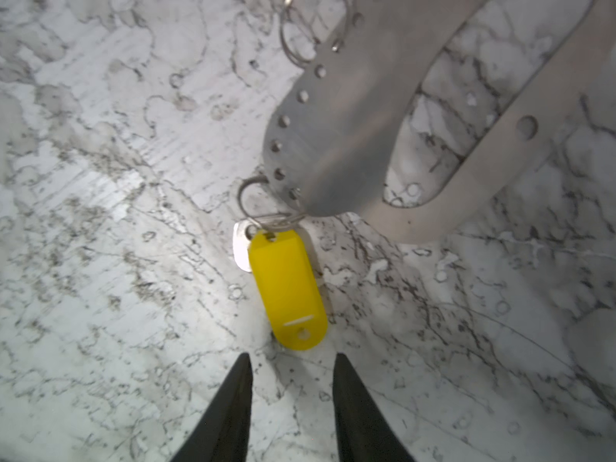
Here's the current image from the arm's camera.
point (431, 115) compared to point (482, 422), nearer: point (431, 115)
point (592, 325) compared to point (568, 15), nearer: point (568, 15)
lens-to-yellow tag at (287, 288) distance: 3.9 inches
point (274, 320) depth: 4.0 inches
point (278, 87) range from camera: 3.6 inches
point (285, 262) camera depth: 3.8 inches
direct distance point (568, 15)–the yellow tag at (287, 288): 5.3 inches
